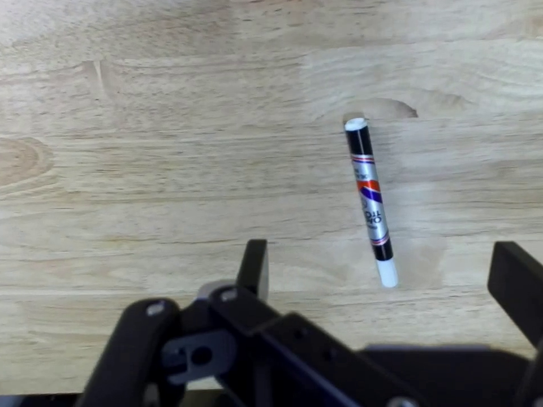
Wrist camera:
0.2 m: is the marker at pixel column 369, row 195 farther than that from the camera? (yes/no)
yes
What's the z-distance of point column 399, row 230 from the camera? No need to be exact.
0.33 m
How far would I have to move to get from the marker at pixel column 369, row 195 to point column 421, row 23 in a straight line? No need to be exact.
0.12 m
From the camera's point of view, which is nearer: point column 532, row 311 or point column 439, row 208?
point column 532, row 311
Is point column 206, row 232 set back farther from the camera than point column 108, row 40? (yes/no)
yes
Range to point column 421, row 23? No need to be exact.
0.27 m
